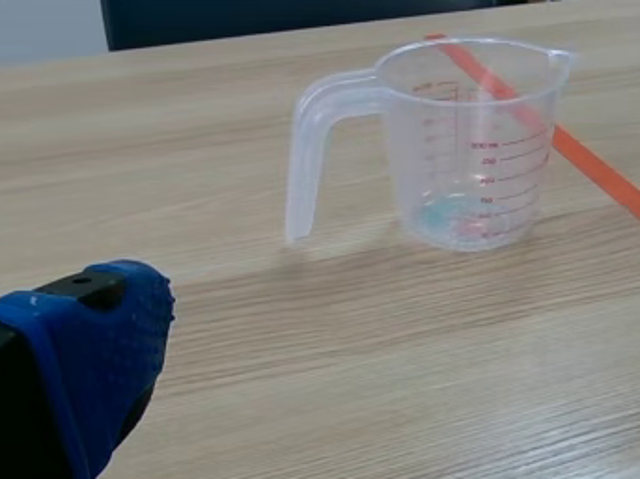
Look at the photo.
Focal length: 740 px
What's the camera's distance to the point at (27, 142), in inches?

The point at (27, 142) sits about 20.9 in away.

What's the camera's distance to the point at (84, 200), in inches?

The point at (84, 200) sits about 17.8 in away.

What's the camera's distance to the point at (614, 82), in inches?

The point at (614, 82) sits about 22.2 in away.

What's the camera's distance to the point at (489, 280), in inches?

The point at (489, 280) sits about 13.8 in away.

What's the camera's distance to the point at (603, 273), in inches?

The point at (603, 273) sits about 13.7 in away.

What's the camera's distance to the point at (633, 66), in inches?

The point at (633, 66) sits about 23.3 in away.

